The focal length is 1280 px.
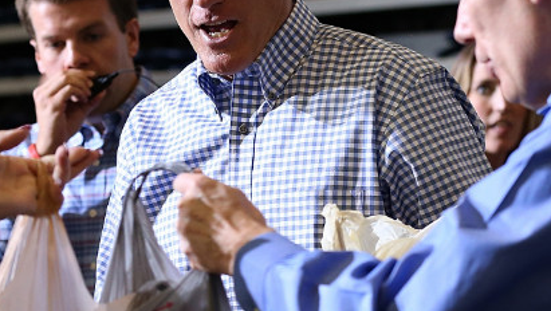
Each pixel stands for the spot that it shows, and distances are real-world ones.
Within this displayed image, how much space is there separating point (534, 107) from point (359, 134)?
634 millimetres

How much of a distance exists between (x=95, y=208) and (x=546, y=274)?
1.78m

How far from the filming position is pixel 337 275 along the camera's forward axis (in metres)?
1.49

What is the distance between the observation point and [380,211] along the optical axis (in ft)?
7.23

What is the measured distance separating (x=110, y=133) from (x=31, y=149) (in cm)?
57

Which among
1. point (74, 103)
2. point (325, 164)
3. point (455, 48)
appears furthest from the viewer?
point (455, 48)

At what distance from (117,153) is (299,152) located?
2.32 ft

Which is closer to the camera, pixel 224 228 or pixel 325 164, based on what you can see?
pixel 224 228

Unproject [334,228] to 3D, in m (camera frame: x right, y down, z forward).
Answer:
(0.09, 0.12, 2.04)

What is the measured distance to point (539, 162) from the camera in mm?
1396

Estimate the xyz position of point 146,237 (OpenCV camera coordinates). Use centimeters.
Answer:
(-18, 12, 181)

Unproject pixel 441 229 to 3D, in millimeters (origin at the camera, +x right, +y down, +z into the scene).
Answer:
(184, 83, 1439)

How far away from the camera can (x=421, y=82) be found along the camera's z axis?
2264mm

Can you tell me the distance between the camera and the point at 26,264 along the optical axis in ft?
5.71

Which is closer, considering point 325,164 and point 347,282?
point 347,282

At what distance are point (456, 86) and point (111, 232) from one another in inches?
26.8

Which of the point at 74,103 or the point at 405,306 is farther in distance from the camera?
the point at 74,103

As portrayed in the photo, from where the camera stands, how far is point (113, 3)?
3.28 meters

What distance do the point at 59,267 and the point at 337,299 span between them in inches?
18.7

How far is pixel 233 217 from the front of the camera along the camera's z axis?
1625 millimetres

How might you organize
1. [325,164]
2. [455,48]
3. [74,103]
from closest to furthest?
1. [325,164]
2. [74,103]
3. [455,48]

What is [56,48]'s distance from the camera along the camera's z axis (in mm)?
3258

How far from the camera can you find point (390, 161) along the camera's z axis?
86.6 inches
